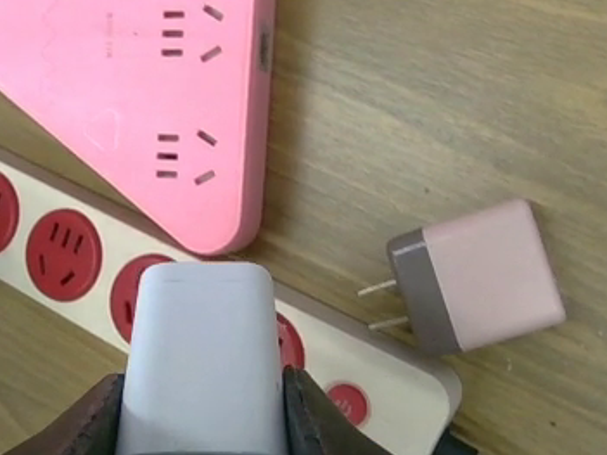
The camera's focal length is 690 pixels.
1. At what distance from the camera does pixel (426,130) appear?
243 millimetres, roughly.
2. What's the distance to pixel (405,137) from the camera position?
I'd say 246 millimetres.
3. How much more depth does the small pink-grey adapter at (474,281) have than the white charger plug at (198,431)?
99 millimetres, approximately.
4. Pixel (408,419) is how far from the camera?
The camera is 216 millimetres from pixel (408,419).
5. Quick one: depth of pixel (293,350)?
229 millimetres from the camera.
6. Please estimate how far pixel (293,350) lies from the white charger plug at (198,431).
roughly 117 millimetres
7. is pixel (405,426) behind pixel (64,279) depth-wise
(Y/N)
N
